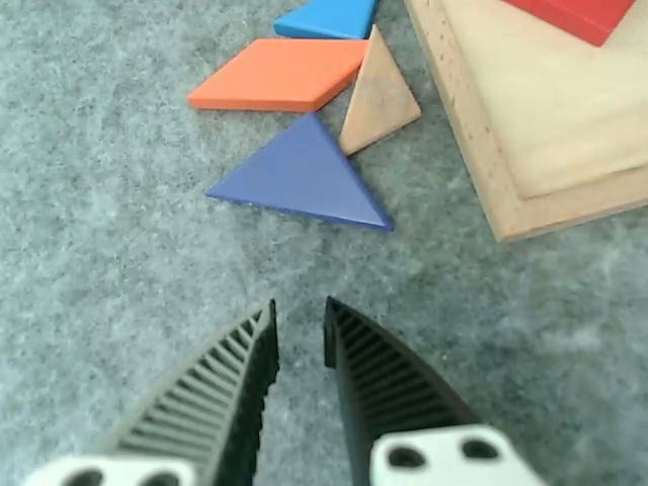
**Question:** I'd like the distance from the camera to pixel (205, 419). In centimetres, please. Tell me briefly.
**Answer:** From the lens, pixel (205, 419) is about 8.5 centimetres away.

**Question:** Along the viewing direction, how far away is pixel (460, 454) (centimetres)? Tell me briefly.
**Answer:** Along the camera's viewing axis, pixel (460, 454) is 7.4 centimetres out.

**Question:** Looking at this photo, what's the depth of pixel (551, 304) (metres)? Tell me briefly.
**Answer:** Pixel (551, 304) sits 0.143 metres from the camera.

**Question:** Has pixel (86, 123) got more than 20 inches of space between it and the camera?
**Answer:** No

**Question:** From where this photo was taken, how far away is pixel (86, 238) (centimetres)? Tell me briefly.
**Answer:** Pixel (86, 238) has a depth from the camera of 17.5 centimetres.

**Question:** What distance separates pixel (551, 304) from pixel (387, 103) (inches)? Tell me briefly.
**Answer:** As the crow flies, pixel (551, 304) to pixel (387, 103) is 3.3 inches.

